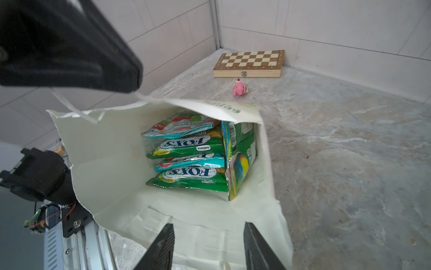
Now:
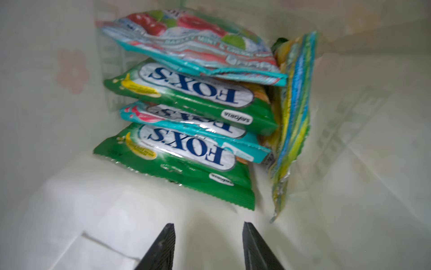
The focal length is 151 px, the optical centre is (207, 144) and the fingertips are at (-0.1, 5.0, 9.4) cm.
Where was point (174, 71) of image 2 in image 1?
[174, 140]
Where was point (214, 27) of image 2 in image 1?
[186, 117]
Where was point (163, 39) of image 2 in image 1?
[165, 129]
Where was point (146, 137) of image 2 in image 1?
[168, 174]
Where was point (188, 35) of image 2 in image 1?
[174, 124]
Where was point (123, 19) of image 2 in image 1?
[150, 128]
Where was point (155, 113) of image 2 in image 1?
[170, 162]
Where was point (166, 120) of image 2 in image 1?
[175, 163]
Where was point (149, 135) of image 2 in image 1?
[169, 173]
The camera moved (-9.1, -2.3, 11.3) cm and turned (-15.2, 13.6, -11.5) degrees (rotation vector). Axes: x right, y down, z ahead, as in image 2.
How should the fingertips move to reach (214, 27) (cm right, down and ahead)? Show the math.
In image 1: (186, 117)
Lens distortion: small
Without the rotation = (186, 117) rotated by (15.2, -13.6, 11.5) degrees = (155, 61)
Disparity in x = 155 - 214 = -59 px
Pixels from centre = 155 - 207 = -52 px
Depth = (focal length × move right - pixels from centre × move ahead) / disparity = (151 × (-9.1) - (-52) × 11.3) / (-59) = (-1374.1 - (-587.6)) / (-59) = -786.5 / (-59) = 13.3 cm
Right of the camera ≈ 0.6 cm
Down from the camera ≈ -9.7 cm
Offset = (right, down, depth) - fingertips = (0.6, -9.7, 13.3) - (-0.1, 5.0, 9.4) = (0.7, -14.7, 3.9) cm
Between the fingers? no
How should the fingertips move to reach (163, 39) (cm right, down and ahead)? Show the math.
In image 1: (165, 129)
Lens distortion: small, but non-square pixels can throw off triangulation
Depth by eye ≈ 11.6 cm
Right of the camera ≈ -3.4 cm
Down from the camera ≈ -7.6 cm
Offset = (right, down, depth) - fingertips = (-3.4, -7.6, 11.6) - (-0.1, 5.0, 9.4) = (-3.3, -12.6, 2.2) cm
Between the fingers? no
